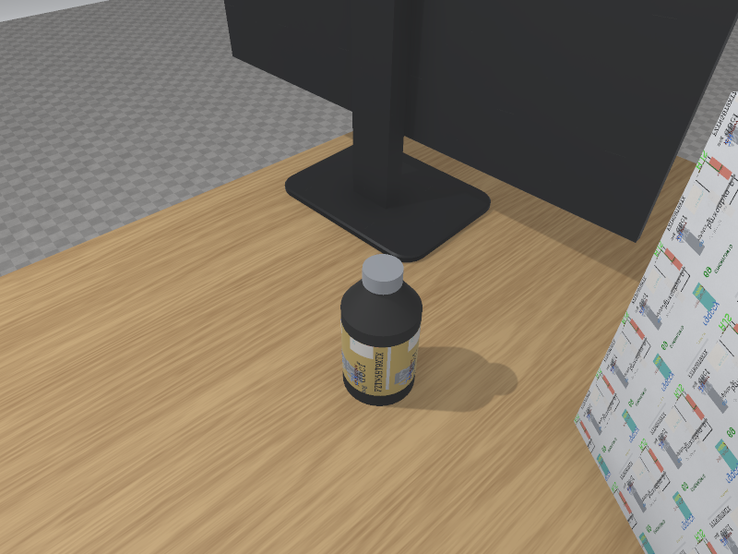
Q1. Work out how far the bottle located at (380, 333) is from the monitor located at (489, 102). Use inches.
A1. 9.9

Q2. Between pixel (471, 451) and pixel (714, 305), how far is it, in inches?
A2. 8.4

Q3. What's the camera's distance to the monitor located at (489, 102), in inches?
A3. 19.9

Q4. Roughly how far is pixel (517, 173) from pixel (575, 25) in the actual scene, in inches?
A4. 5.6

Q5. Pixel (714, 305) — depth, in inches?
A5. 11.3

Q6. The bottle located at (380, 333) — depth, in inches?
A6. 15.7

